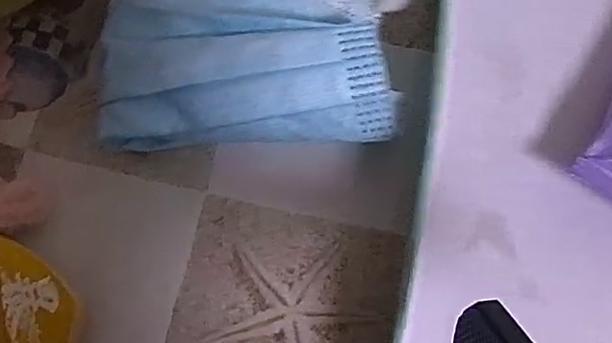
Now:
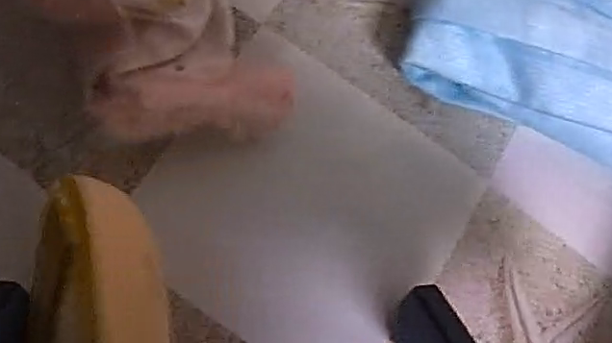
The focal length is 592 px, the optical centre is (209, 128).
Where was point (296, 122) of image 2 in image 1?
[59, 205]
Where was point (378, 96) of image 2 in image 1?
[108, 165]
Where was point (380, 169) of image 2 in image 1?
[121, 214]
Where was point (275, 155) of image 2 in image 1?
[52, 231]
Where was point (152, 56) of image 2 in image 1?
out of view
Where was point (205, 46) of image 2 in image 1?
out of view
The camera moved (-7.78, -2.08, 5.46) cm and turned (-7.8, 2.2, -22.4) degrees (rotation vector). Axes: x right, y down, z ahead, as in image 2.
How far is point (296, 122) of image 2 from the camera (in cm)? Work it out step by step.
In image 1: (59, 205)
Lens distortion: small
Without the rotation = (59, 205) rotated by (7.8, -2.2, 22.4) degrees = (33, 59)
Parallax in x = 33 − 296 = -263 px
Pixels from centre = 33 − 209 = -176 px
Depth = (focal length × move right − pixels from centre × move ahead) / parallax = (592 × (-7.78) − (-176) × 5.46) / (-263) = (-4605.76 − (-960.96)) / (-263) = -3644.8 / (-263) = 13.9 cm
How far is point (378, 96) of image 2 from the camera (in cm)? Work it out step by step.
In image 1: (108, 165)
Lens distortion: small
Without the rotation = (108, 165) rotated by (7.8, -2.2, 22.4) degrees = (93, 40)
Parallax in x = 93 − 378 = -285 px
Pixels from centre = 93 − 209 = -116 px
Depth = (focal length × move right − pixels from centre × move ahead) / parallax = (592 × (-7.78) − (-116) × 5.46) / (-285) = (-4605.76 − (-633.36)) / (-285) = -3972.4 / (-285) = 13.9 cm
